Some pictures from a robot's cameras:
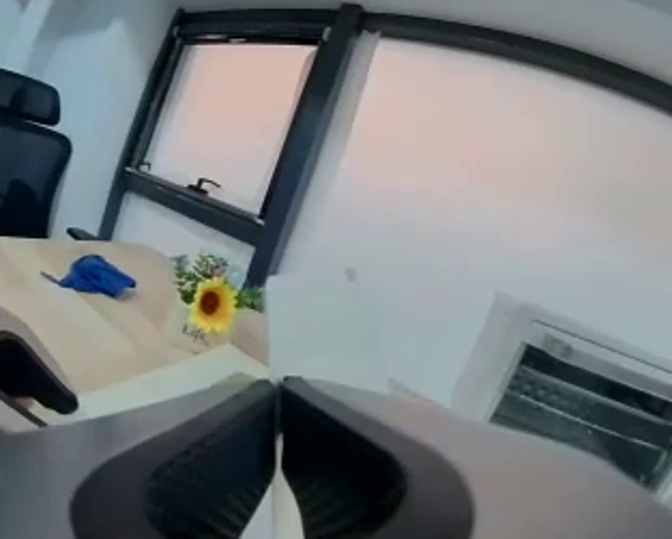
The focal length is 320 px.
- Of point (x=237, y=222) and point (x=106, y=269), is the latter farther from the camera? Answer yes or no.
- no
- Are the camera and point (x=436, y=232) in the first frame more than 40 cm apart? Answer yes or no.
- yes
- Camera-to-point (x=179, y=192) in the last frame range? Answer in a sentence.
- That's 121.3 cm.
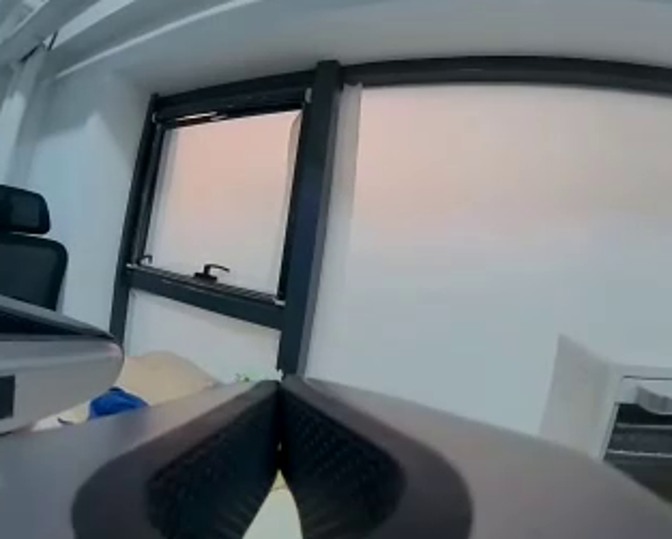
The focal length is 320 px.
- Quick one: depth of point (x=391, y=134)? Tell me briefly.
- Depth: 101.5 cm.
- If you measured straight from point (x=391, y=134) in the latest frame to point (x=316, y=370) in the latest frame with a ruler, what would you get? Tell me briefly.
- Close to 82.6 cm.
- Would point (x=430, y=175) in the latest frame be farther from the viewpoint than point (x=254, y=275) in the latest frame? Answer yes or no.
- no
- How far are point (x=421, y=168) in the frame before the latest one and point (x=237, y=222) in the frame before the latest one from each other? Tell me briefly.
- Looks like 67.4 cm.
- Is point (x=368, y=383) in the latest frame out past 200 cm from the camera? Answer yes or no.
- no
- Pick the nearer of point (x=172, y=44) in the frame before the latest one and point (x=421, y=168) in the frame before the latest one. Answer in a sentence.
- Point (x=421, y=168) in the frame before the latest one is the nearer one.
